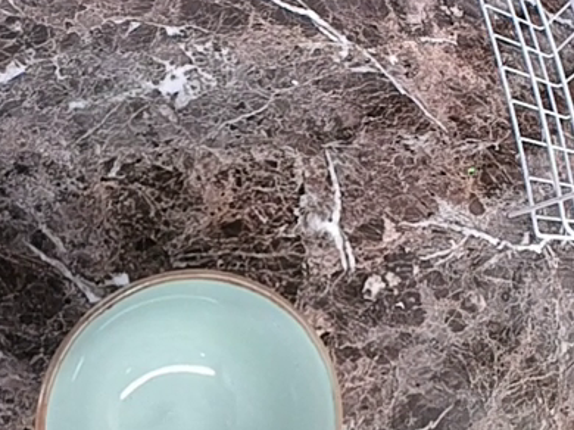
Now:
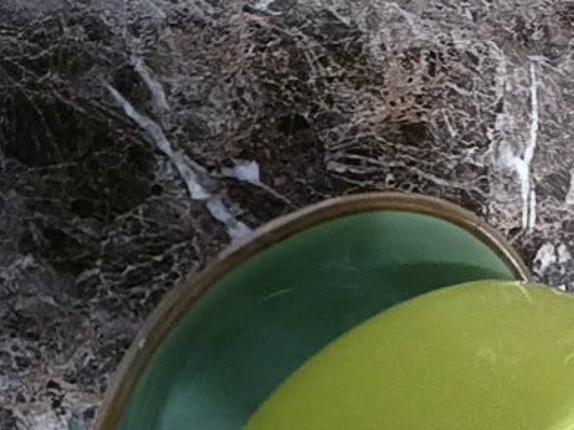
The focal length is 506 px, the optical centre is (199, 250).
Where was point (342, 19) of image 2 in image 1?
[166, 168]
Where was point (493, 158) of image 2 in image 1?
[303, 228]
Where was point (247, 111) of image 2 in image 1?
[114, 242]
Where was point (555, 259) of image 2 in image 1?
[385, 285]
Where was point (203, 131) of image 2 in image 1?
[89, 261]
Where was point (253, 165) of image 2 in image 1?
[124, 275]
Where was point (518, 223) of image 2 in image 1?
[339, 267]
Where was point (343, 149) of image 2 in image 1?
[182, 252]
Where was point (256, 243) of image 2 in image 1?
hidden
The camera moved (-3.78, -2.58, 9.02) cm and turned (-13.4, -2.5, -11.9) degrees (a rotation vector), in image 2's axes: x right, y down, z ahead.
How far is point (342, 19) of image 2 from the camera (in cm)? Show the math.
In image 1: (166, 168)
Lens distortion: too large to triangulate
Depth by eye ≈ 15.0 cm
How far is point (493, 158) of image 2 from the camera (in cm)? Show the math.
In image 1: (303, 228)
Lens distortion: too large to triangulate
Depth by eye ≈ 17.1 cm
